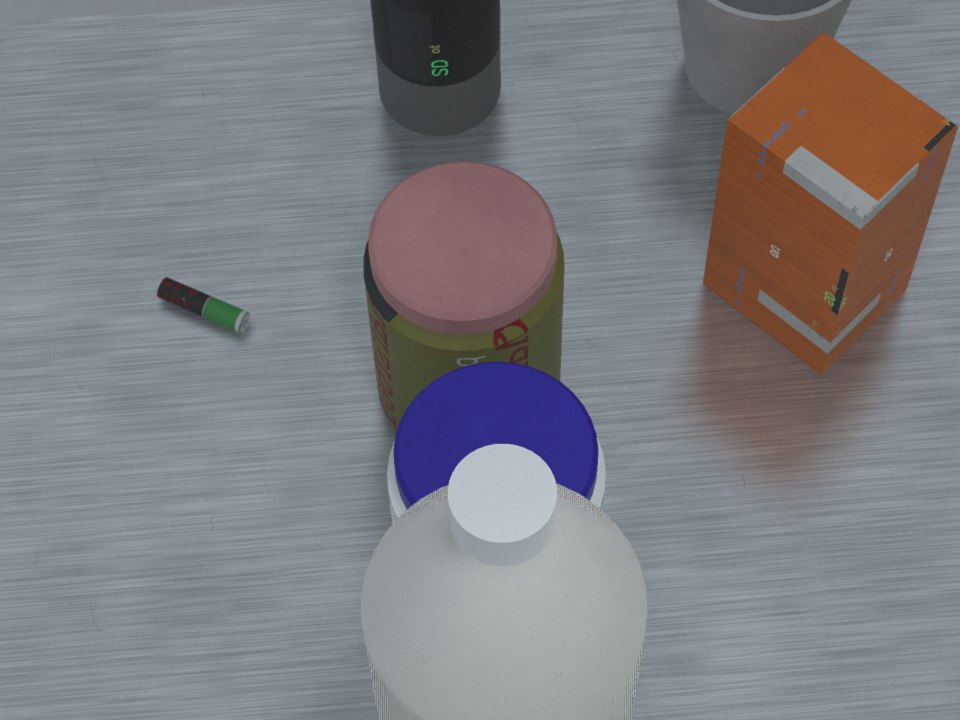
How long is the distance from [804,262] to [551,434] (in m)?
0.183

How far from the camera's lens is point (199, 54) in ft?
3.386

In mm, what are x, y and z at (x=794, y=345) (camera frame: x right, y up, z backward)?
(142, 7, -937)

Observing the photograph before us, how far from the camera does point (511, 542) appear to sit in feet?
1.841

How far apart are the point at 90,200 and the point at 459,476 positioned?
47.0 cm

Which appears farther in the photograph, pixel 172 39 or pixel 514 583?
pixel 172 39

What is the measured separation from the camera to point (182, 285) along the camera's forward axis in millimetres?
955

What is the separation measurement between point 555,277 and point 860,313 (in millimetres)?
160

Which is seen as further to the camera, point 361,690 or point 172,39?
point 172,39

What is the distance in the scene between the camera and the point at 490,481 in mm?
570

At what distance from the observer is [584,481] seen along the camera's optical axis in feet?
2.440

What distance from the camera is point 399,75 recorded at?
3.190ft

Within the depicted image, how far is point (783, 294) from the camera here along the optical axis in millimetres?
913

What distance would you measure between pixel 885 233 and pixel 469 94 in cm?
22.3

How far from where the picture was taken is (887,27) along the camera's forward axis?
1.034 meters

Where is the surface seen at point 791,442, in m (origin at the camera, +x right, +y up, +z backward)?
(0.138, -0.037, -0.922)

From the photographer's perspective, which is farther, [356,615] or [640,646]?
[356,615]
